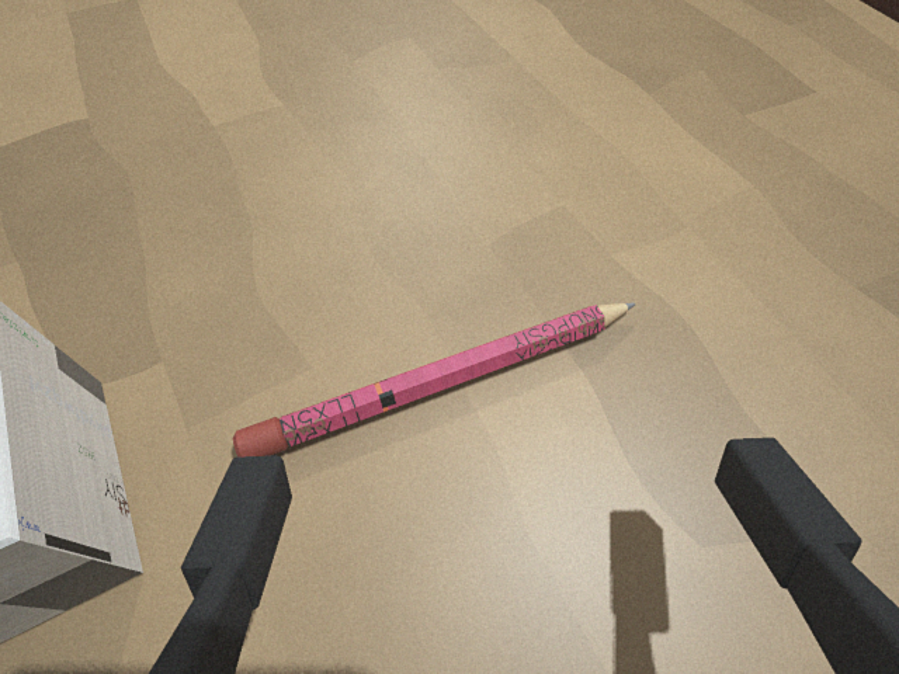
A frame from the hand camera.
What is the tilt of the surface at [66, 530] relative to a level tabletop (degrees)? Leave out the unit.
90
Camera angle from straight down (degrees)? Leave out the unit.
31
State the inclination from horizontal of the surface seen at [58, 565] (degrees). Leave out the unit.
90
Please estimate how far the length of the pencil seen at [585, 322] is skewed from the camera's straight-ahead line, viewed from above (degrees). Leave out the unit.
63
